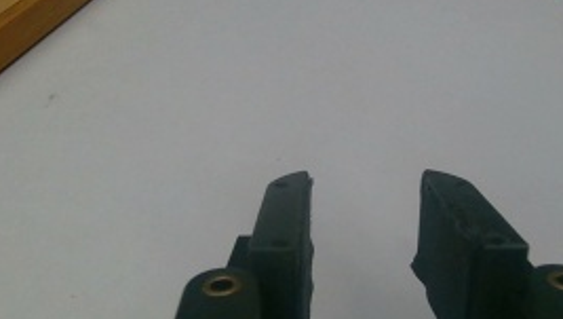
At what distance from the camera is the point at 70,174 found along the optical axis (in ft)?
0.718

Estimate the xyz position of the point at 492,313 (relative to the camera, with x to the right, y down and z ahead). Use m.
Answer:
(0.034, 0.025, 0.070)

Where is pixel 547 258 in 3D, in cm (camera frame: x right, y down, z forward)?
(10.9, 4.1, 17.7)

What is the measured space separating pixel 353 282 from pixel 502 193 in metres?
0.084

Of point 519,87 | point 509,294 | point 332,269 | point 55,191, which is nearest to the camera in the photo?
point 509,294

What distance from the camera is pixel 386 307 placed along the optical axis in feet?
0.552

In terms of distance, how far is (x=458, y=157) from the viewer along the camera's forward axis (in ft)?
0.708

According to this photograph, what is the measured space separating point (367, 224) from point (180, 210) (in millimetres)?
81

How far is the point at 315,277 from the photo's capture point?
178mm

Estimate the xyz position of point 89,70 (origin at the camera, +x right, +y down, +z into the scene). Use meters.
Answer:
(-0.107, -0.049, 0.270)

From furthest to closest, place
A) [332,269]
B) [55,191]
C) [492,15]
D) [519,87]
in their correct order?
[492,15] > [519,87] > [55,191] > [332,269]

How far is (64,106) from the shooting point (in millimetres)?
250

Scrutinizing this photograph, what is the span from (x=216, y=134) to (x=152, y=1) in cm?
13.7

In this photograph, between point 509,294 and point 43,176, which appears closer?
point 509,294

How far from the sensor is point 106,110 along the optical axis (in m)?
0.247

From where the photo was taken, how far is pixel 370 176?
211 millimetres

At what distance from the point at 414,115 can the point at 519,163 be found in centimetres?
5.8

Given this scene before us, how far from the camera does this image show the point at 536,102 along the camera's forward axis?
0.240 metres

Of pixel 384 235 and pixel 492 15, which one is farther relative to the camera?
pixel 492 15

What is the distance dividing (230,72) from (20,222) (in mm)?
127

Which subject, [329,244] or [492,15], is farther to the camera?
[492,15]

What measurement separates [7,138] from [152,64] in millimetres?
82

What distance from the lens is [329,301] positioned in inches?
6.74
